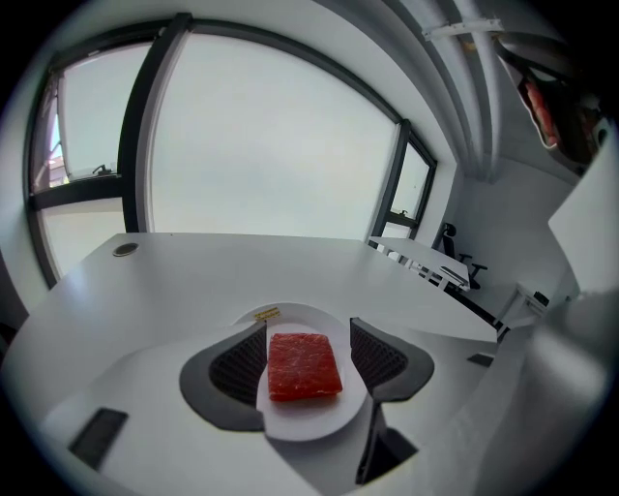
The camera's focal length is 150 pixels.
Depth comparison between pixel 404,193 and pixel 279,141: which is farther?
Pixel 404,193
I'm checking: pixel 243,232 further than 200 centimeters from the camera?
No
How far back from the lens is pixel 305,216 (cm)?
92.0 centimeters
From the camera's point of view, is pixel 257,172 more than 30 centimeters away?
Yes
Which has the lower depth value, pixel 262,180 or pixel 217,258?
Pixel 217,258
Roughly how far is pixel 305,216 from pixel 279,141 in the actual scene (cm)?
45.8 centimeters
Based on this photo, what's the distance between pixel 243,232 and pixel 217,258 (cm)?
52.1 centimeters
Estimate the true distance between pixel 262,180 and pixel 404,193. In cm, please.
136.5 centimeters
